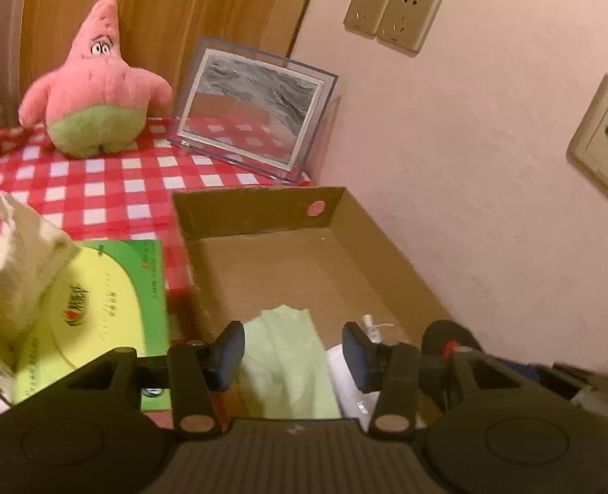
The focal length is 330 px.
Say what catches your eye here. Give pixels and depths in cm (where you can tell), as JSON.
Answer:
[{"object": "pale green cloth", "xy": [286, 363]}, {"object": "shallow cardboard box", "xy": [260, 273], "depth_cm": 34.9}, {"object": "green tissue box", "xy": [112, 305], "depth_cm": 17.6}]

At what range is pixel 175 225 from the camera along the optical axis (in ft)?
0.895

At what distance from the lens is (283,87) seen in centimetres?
44.6

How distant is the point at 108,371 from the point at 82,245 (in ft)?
0.547

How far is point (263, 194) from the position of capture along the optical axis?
358 mm

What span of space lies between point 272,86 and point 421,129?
22.7 centimetres

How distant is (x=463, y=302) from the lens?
327 mm

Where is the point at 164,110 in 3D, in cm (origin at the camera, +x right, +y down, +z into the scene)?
(-24.0, -23.7, 50.6)

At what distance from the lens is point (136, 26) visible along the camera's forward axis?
41.1 centimetres

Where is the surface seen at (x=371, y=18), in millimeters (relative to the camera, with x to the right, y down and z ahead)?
(97, -324, 386)

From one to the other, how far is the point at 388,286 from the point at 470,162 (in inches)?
6.40

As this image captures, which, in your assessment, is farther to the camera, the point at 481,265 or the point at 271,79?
the point at 271,79

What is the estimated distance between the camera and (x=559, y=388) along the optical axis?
6.58 inches

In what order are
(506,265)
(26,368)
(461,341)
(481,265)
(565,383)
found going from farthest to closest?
(481,265), (506,265), (461,341), (565,383), (26,368)

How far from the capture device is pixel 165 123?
1.750ft

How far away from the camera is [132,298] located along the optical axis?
0.186 metres

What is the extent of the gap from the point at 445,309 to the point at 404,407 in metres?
0.266

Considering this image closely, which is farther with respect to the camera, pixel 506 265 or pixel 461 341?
pixel 506 265
